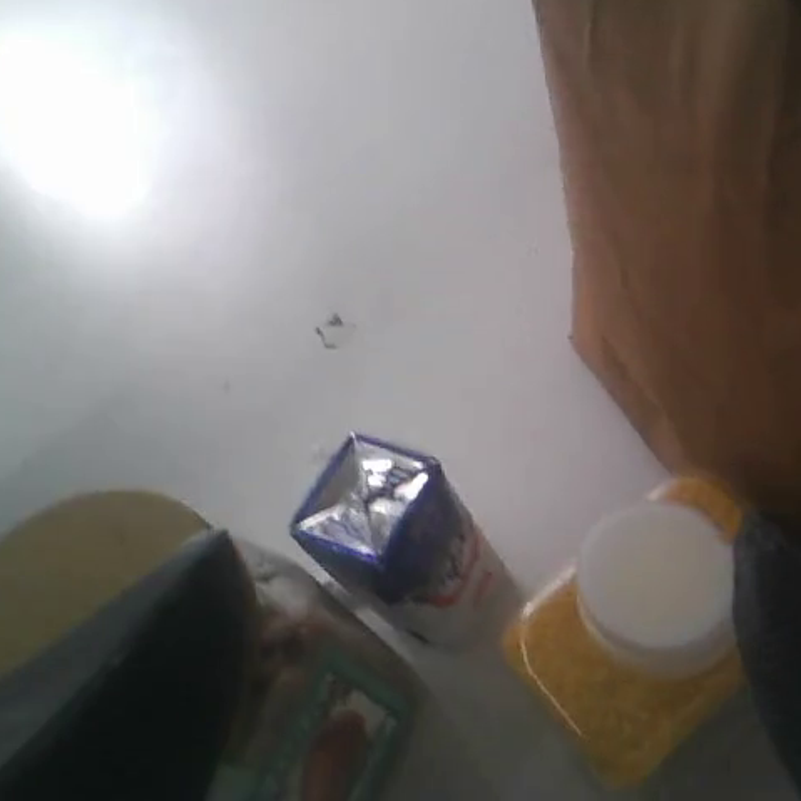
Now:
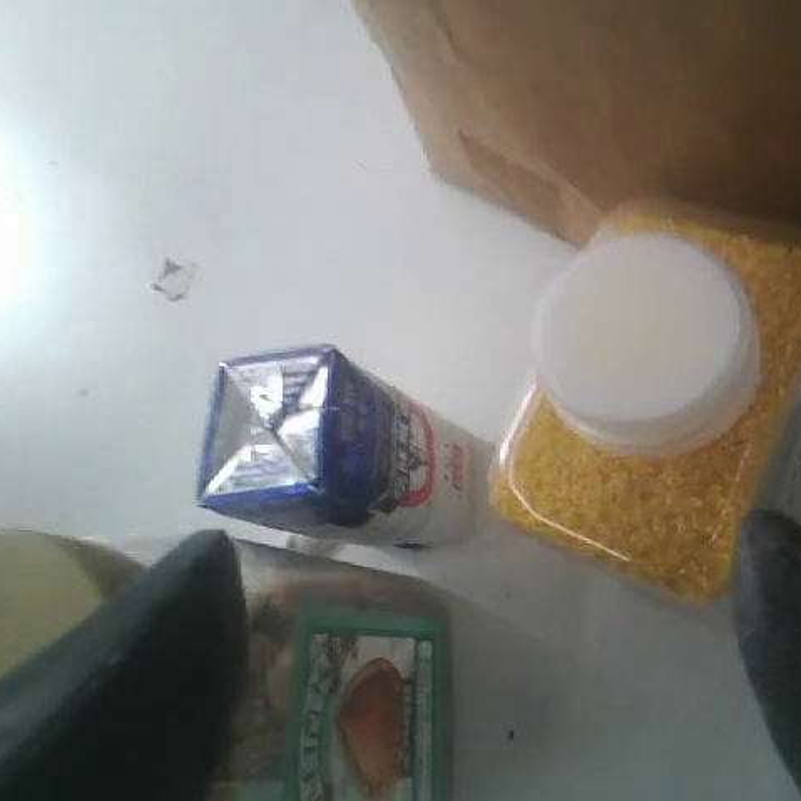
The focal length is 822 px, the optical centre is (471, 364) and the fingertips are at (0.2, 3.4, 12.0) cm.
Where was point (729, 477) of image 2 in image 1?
[678, 709]
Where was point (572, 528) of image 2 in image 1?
[551, 692]
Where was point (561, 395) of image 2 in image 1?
[583, 593]
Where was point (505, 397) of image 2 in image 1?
[545, 559]
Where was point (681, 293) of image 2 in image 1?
[697, 565]
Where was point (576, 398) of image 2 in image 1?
[594, 605]
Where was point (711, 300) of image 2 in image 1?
[715, 586]
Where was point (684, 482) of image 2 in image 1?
[643, 697]
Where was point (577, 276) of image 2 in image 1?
[634, 518]
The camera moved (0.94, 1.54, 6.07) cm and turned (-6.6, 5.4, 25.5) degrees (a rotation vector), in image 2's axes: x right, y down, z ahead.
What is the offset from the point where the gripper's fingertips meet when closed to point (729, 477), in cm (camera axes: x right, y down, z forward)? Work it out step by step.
Same point in image 1: (678, 709)
Lens distortion: small, but there's too little parallax to triangulate reliably
Depth by eye ≈ 16.8 cm
Right of the camera = (x - centre x) · depth / focal length = (729 - 471) · 16.8 / 822 = 5.3 cm
Down from the camera = (y - centre y) · depth / focal length = (477 - 364) · 16.8 / 822 = 2.3 cm
From the fingertips = (right, down, depth) - fingertips = (5.3, 2.3, 16.8) - (0.2, 3.4, 12.0) = (5.1, -1.1, 4.8) cm
Between the fingers? no
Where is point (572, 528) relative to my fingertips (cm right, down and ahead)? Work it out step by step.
Same point in image 1: (551, 692)
Lens distortion: small, but there's too little parallax to triangulate reliably
Depth by eye ≈ 17.4 cm
Right of the camera = (x - centre x) · depth / focal length = (572 - 471) · 17.4 / 822 = 2.1 cm
Down from the camera = (y - centre y) · depth / focal length = (528 - 364) · 17.4 / 822 = 3.5 cm
From the fingertips = (right, down, depth) - fingertips = (2.1, 3.5, 17.4) - (0.2, 3.4, 12.0) = (1.9, 0.1, 5.4) cm
Between the fingers? no
